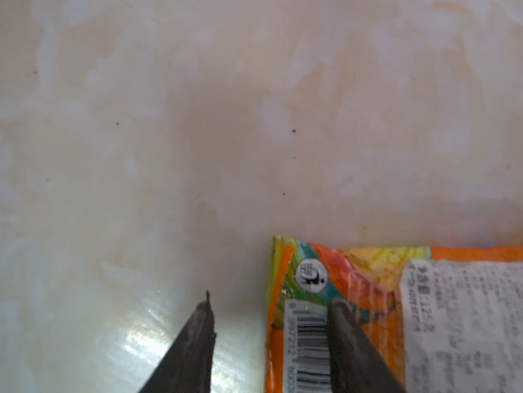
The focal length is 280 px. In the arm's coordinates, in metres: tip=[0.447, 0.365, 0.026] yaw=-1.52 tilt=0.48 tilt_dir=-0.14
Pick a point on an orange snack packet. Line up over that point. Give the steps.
Orange snack packet: at (503, 330)
Going straight down, the gripper lands at: (264, 315)
Error right in the image ~ 0.075 m
Error up in the image ~ -0.002 m
Image right, in the arm's axes = (cos(yaw), sin(yaw)) = (cos(-1.52), sin(-1.52)) = (0.051, -0.999)
Image up, in the arm's axes = (-sin(yaw), cos(yaw)) = (0.999, 0.051)
Move = error right * image right + error up * image up = 0.075 * (0.051, -0.999) + (-0.002) * (0.999, 0.051) = (0.002, -0.075) m
New position = tip + move = (0.447, 0.365) + (0.002, -0.075) = (0.449, 0.290) m
Length of the move = sqrt(0.002**2 + (-0.075)**2) = 0.075 m
Lined up to begin with (within 0.02 m)? 0.075 >= 0.02, so no
